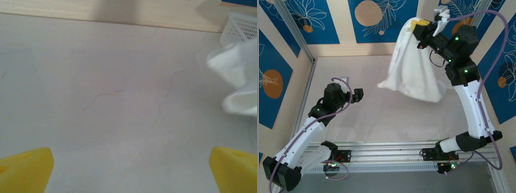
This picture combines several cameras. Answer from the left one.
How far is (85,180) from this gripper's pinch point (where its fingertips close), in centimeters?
22.6

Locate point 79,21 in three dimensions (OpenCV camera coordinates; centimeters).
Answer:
(-15.7, -23.6, 49.9)

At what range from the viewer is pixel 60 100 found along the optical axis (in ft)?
1.128

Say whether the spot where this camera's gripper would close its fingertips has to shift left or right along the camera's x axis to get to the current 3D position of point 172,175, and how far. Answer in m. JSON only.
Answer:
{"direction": "right", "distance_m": 0.087}

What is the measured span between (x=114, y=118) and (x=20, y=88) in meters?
0.212

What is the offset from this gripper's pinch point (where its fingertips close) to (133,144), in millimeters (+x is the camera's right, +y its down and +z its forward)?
(8, 65, 238)

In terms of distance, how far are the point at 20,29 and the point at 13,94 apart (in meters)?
0.207

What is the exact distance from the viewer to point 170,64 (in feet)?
1.646

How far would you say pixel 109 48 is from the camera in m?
0.469

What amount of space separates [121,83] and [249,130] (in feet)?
1.243

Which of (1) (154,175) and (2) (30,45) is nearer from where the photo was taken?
(1) (154,175)

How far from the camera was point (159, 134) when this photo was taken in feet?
1.176

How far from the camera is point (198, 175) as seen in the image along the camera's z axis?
1.081 ft

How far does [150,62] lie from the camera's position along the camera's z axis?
0.481 meters

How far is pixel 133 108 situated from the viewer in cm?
38.0

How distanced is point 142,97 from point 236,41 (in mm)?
417

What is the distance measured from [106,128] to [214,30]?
656mm

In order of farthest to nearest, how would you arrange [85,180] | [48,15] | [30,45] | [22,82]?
[48,15] > [30,45] > [22,82] > [85,180]

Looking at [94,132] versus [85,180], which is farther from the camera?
[94,132]

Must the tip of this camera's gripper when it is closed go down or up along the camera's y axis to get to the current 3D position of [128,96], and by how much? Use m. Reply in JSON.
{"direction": "up", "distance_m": 0.034}

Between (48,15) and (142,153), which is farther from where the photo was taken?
(48,15)

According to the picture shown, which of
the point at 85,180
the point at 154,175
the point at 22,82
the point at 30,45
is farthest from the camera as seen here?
the point at 30,45

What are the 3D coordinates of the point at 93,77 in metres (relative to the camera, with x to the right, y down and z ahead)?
(-0.089, -0.046, 0.398)

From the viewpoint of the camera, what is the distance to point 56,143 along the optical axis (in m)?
0.296

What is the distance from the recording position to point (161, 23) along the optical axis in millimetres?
590

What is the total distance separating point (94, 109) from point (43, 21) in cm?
32.4

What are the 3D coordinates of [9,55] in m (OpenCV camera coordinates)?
(-0.285, -0.096, 0.371)
